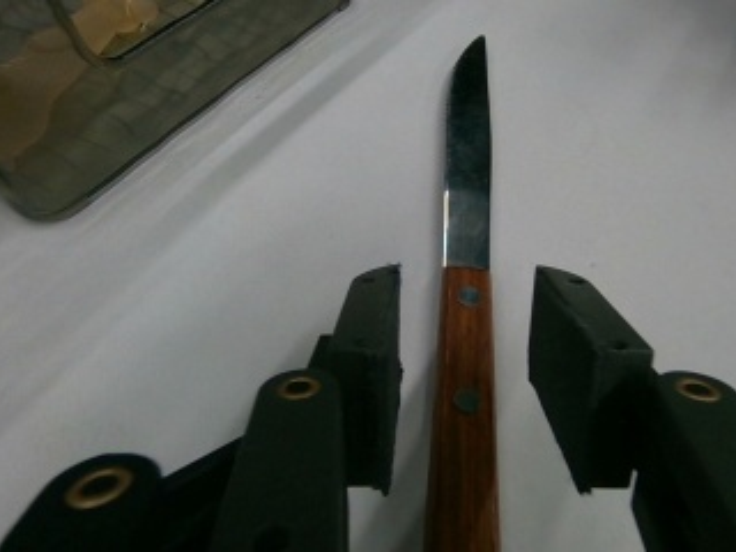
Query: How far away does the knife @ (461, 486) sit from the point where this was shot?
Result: 105 millimeters.
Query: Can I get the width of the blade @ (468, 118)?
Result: 13 millimeters.
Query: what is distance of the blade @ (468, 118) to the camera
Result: 170 millimeters.
